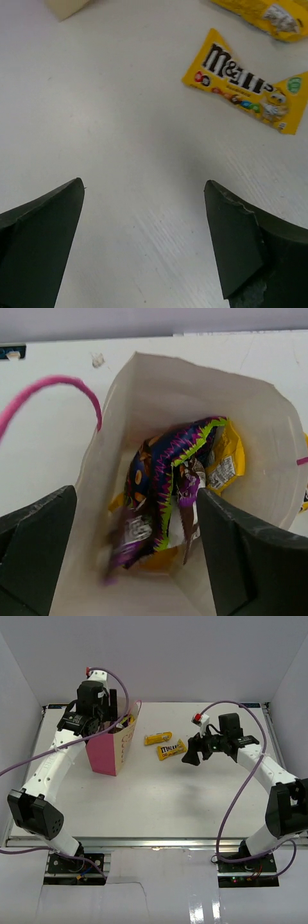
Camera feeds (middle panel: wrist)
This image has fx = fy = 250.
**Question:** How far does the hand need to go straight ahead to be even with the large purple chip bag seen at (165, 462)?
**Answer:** 3.5 in.

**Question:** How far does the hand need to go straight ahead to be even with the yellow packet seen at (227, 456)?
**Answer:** 3.5 in.

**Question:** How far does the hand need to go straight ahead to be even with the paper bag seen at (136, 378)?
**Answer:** 4.8 in.

